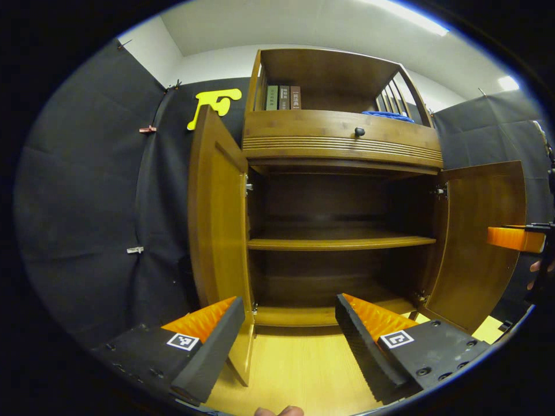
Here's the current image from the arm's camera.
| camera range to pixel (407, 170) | 15 inches |
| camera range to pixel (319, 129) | 16 inches |
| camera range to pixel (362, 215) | 29 inches |
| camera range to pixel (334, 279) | 30 inches |
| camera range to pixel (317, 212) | 30 inches |
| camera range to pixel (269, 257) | 31 inches |
